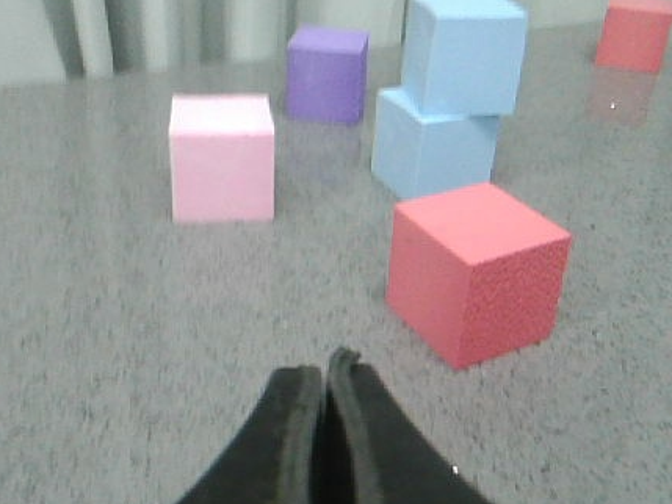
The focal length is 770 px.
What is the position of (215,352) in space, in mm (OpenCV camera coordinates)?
(-58, 49, 370)

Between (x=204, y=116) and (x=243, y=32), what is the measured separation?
315 mm

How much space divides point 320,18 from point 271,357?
1.726 ft

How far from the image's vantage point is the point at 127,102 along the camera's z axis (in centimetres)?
64.0

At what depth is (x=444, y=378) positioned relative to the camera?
36.2cm

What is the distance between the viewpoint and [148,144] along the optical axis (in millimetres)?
572

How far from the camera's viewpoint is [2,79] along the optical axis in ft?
2.17

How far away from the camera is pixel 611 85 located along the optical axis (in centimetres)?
73.9

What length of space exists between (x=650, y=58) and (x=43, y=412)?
2.212ft

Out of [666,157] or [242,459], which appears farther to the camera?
[666,157]

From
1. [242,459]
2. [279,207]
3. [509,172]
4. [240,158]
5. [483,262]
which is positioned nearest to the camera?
[242,459]

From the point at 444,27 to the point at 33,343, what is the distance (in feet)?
0.94

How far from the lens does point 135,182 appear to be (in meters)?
0.52

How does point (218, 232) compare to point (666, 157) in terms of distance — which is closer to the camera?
point (218, 232)

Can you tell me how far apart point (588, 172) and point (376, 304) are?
0.24m

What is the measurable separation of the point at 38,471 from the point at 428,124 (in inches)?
11.63

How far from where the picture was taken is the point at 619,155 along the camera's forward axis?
594 mm

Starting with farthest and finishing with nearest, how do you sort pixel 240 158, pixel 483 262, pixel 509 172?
pixel 509 172, pixel 240 158, pixel 483 262

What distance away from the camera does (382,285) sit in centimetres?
42.4

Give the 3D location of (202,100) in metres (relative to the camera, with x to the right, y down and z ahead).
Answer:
(-0.085, -0.096, 0.486)

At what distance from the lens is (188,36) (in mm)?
753

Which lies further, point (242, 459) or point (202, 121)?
point (202, 121)

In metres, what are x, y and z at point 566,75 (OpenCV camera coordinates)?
(0.225, -0.172, 0.756)
